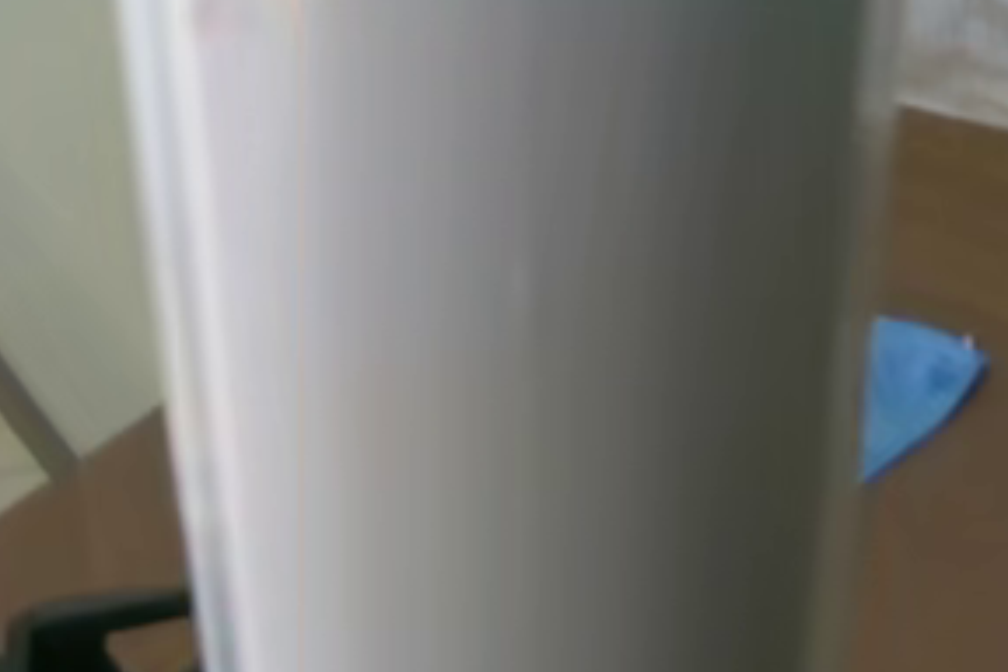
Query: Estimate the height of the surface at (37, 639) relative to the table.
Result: 20.1 cm
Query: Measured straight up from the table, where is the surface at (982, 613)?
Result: 0.0 cm
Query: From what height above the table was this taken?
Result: 40.9 cm
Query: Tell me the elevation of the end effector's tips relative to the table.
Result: 33.8 cm
